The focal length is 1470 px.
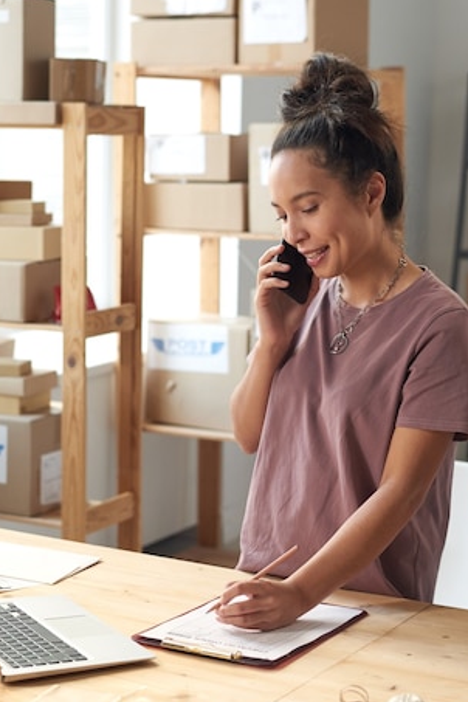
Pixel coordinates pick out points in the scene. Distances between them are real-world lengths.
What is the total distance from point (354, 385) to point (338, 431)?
70 millimetres

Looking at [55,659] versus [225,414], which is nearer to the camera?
[55,659]

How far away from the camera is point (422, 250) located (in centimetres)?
643

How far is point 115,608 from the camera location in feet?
6.66

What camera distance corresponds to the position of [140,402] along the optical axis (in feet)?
13.6

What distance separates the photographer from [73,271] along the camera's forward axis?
3672 millimetres

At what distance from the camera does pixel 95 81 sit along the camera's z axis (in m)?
3.69

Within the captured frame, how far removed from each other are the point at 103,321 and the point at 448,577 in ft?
4.91

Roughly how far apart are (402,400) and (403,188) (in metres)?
0.32

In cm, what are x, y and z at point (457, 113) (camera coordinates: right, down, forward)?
(97, -103, 635)

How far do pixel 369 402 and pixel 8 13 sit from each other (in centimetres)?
196

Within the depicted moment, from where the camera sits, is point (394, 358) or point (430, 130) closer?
point (394, 358)

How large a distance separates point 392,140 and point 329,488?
512mm

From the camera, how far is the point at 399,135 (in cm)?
214

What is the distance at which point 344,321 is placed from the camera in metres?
2.16

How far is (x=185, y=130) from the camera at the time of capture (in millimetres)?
4957

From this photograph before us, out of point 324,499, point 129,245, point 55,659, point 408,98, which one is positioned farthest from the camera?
point 408,98

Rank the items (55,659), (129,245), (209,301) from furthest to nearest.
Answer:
(209,301)
(129,245)
(55,659)

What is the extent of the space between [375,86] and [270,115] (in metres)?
2.85

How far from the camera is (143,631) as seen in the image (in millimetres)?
1927

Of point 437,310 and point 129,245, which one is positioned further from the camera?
point 129,245

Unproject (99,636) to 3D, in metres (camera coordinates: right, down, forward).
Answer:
(-0.17, 0.37, 1.89)

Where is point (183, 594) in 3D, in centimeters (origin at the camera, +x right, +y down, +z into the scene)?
(-7, 35, 209)
